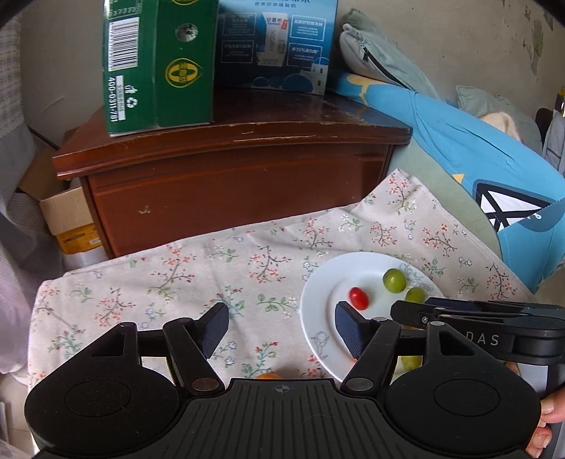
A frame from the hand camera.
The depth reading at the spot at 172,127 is 23.5 centimetres.
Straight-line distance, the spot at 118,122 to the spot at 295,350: 29.9 centimetres.
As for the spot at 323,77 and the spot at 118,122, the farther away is the spot at 323,77.
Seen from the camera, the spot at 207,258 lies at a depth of 32.8 centimetres.
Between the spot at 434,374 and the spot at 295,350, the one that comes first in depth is the spot at 434,374.
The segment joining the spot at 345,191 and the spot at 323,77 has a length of 24.7 centimetres.
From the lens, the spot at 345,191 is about 41.5 centimetres away.
